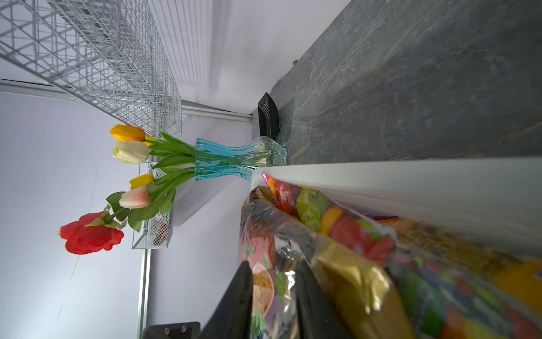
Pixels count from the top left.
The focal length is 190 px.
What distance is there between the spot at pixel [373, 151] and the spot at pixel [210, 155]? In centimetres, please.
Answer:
29.3 cm
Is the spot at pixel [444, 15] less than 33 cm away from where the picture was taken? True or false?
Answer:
true
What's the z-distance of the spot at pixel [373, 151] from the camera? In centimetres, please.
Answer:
20.5 cm
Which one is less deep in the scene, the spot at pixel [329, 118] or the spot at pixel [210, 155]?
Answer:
the spot at pixel [329, 118]
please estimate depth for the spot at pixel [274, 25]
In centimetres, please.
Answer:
31.5 cm
